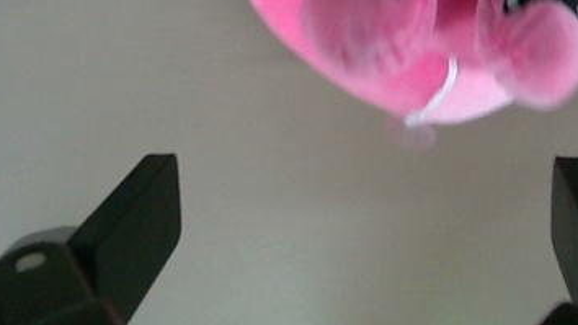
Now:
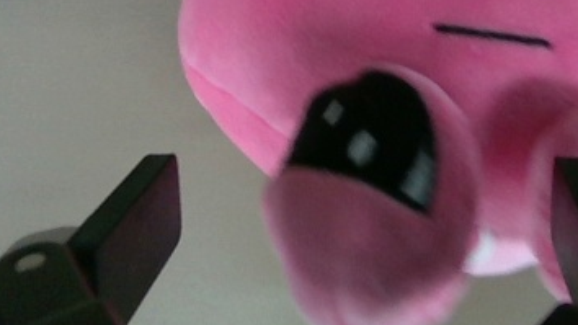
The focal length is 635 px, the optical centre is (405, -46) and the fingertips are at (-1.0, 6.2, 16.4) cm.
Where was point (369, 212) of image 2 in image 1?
out of view
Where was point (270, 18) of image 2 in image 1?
out of view
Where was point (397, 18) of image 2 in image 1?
out of view
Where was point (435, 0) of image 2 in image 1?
out of view
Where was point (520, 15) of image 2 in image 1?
out of view
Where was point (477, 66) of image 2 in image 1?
out of view
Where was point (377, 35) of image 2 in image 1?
out of view
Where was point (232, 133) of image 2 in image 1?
[276, 18]
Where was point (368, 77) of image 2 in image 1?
out of view
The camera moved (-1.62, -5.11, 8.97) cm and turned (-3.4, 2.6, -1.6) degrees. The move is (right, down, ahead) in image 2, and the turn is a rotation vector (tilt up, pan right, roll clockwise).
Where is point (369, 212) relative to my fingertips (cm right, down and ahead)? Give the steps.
Match in image 1: out of view, so can't triangulate
Depth by eye: about 13.3 cm
Right of the camera = (x - centre x) * depth / focal length = (369 - 405) * 13.3 / 635 = -0.8 cm
Down from the camera = (y - centre y) * depth / focal length = (212 - (-46)) * 13.3 / 635 = 5.4 cm
From the fingertips = (right, down, depth) - fingertips = (-0.8, 5.4, 13.3) - (-1.0, 6.2, 16.4) = (0.2, -0.8, -3.1) cm
Between the fingers? maybe
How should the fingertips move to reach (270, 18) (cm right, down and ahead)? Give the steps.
Match in image 1: out of view, so can't triangulate
Depth by eye: about 19.5 cm
Right of the camera = (x - centre x) * depth / focal length = (270 - 405) * 19.5 / 635 = -4.1 cm
Down from the camera = (y - centre y) * depth / focal length = (18 - (-46)) * 19.5 / 635 = 2.0 cm
From the fingertips = (right, down, depth) - fingertips = (-4.1, 2.0, 19.5) - (-1.0, 6.2, 16.4) = (-3.1, -4.2, 3.1) cm
Between the fingers? no
